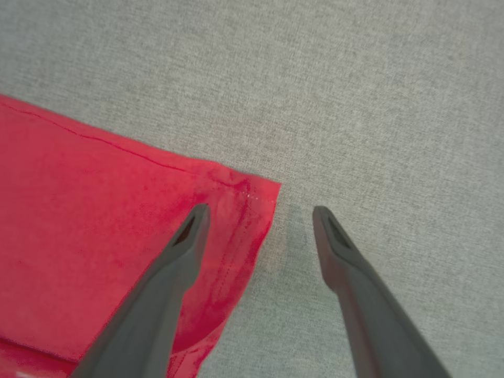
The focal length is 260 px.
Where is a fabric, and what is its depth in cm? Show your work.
Location: (54, 202)
Edges: (28, 347), (98, 129)
Apparent size = √((98 - 28)² + (347 - 129)²) = 229 px
Actual size ≈ 13.2 cm
Depth = focal length · actual size / apparent size = 260 · 13.2 / 229 = 15.0 cm
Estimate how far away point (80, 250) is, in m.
0.141
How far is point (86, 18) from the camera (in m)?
0.141
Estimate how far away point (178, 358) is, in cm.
13.5
